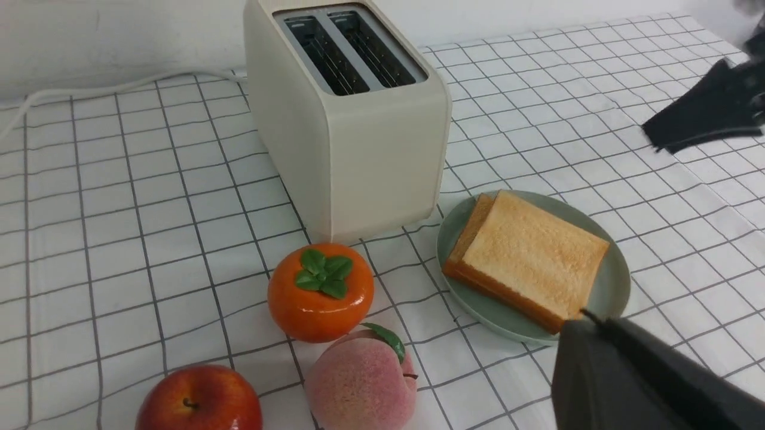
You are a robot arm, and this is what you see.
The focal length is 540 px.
Along the camera's viewing axis, the bread machine is 40 cm out.
Between the bread machine at x=351, y=100 and the mint-green plate at x=495, y=315, the distance is 22 cm.
The width across the toast at x=529, y=260 works out to 12 cm.
